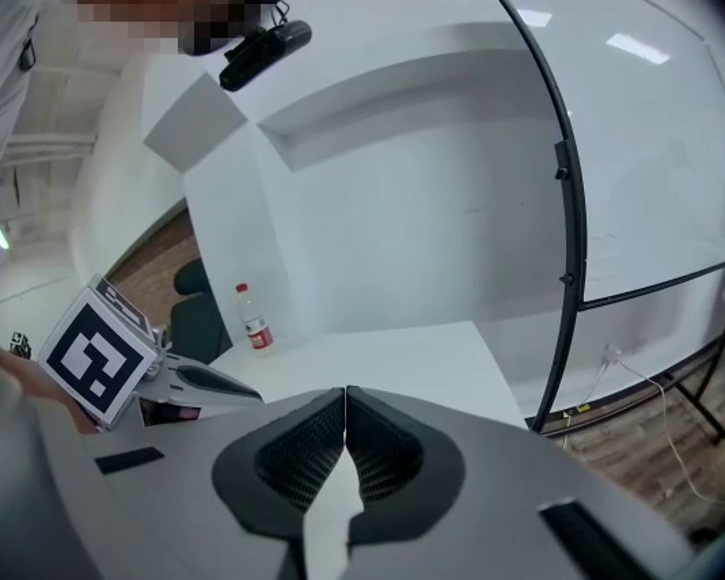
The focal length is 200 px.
In camera coordinates, the point at (383,349) has a depth of 0.491 metres.
The scene depth at the point at (386,201) is 0.601 metres.
The point at (162,303) appears at a camera distance of 1.146 metres.
From the lens, the point at (522,266) is about 0.566 metres away.
